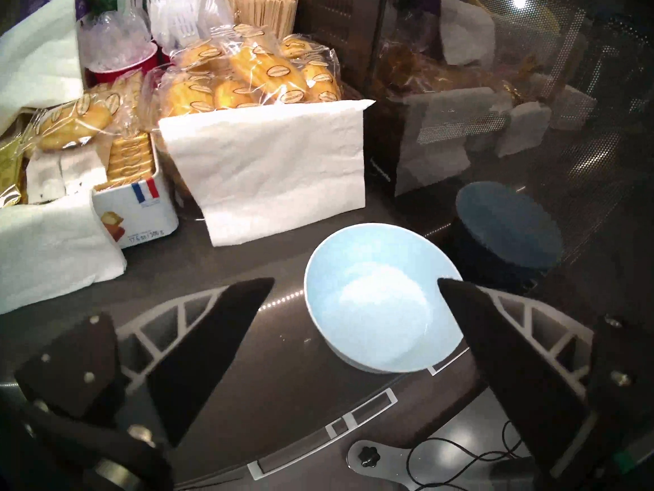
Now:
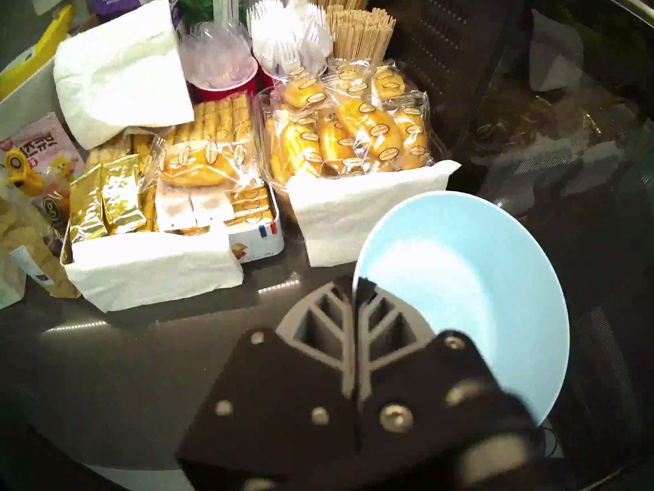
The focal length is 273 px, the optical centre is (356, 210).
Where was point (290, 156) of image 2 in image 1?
[175, 106]
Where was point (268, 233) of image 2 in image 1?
[147, 196]
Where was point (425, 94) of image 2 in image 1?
[332, 50]
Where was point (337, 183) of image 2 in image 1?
[222, 115]
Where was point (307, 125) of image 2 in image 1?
[199, 81]
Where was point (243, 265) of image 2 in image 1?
[125, 250]
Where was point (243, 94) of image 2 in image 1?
[138, 71]
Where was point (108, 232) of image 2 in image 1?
out of view
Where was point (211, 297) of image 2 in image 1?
[90, 294]
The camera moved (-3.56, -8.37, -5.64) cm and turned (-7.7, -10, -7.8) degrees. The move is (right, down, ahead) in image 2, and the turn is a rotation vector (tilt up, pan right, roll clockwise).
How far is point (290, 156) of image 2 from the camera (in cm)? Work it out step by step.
Match in image 1: (175, 106)
Lens distortion: too large to triangulate
Depth ≈ 28.8 cm
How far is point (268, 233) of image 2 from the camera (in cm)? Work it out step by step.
Match in image 1: (147, 196)
Lens distortion: too large to triangulate
Depth ≈ 27.9 cm
